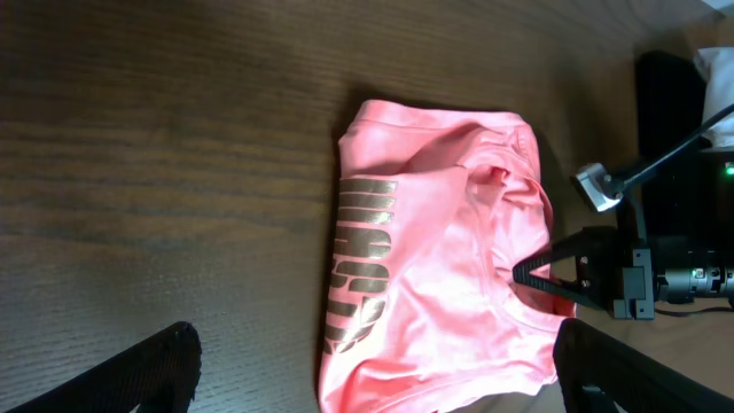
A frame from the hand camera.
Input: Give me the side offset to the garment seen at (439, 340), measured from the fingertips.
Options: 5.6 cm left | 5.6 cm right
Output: 5.6 cm right
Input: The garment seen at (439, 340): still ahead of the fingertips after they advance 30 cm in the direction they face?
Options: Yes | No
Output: No
